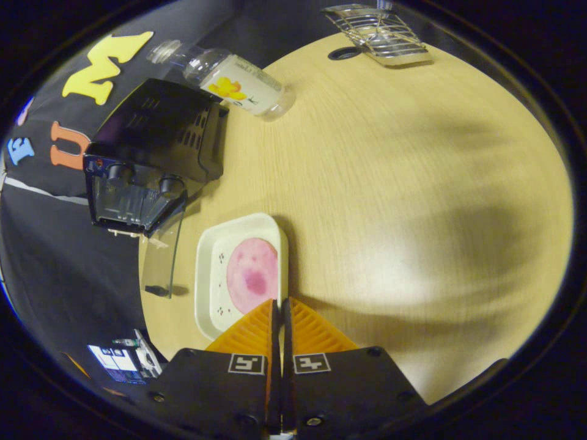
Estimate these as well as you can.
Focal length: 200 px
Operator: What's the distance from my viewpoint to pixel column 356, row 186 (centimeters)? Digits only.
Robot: 13.5
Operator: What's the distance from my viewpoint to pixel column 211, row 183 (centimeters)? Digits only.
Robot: 27.7
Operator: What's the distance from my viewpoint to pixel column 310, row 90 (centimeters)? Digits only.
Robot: 18.8
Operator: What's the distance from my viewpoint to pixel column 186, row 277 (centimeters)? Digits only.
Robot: 27.7
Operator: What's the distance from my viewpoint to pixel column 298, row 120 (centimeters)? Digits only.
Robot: 18.7
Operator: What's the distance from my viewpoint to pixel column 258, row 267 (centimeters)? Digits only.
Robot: 15.9
